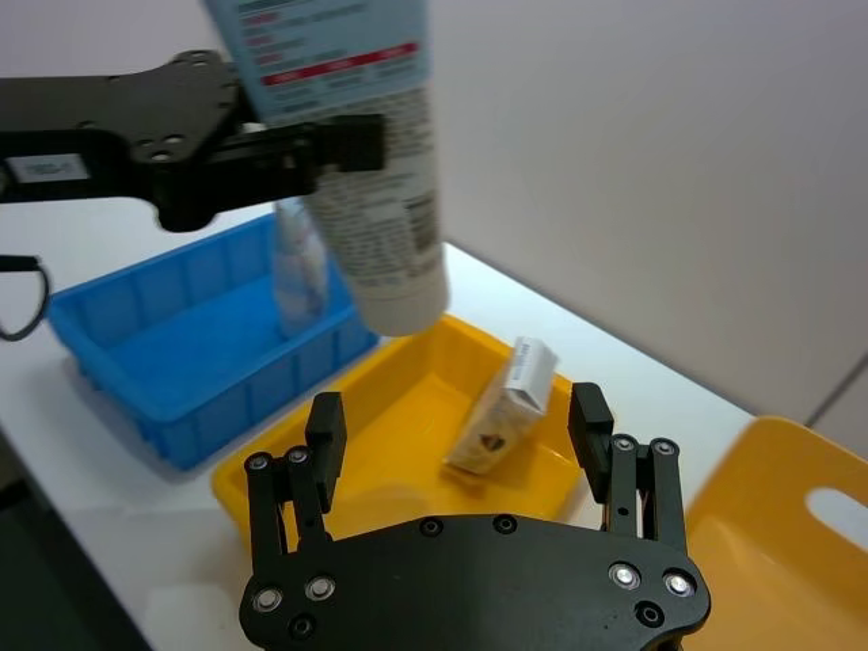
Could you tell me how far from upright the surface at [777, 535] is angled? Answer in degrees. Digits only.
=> 6
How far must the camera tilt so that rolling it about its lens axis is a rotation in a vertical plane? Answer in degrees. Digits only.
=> 42
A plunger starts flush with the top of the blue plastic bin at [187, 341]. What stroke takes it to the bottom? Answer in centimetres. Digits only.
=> 7.2
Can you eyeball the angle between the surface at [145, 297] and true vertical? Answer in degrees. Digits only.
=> 1
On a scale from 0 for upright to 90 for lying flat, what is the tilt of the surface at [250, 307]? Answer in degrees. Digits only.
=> 86
